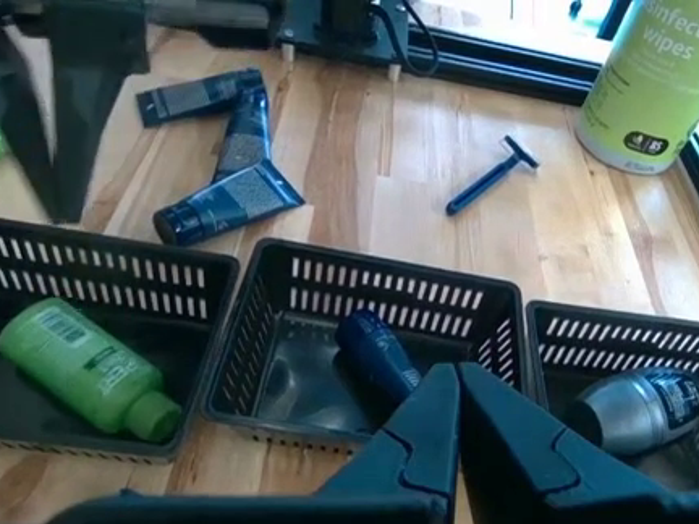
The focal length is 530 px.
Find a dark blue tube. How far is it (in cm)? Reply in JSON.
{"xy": [372, 348], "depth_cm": 29.0}
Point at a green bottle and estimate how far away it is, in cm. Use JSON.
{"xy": [59, 348], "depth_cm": 25.7}
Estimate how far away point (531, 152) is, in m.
0.495
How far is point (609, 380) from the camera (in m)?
0.303
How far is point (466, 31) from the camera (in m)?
0.598
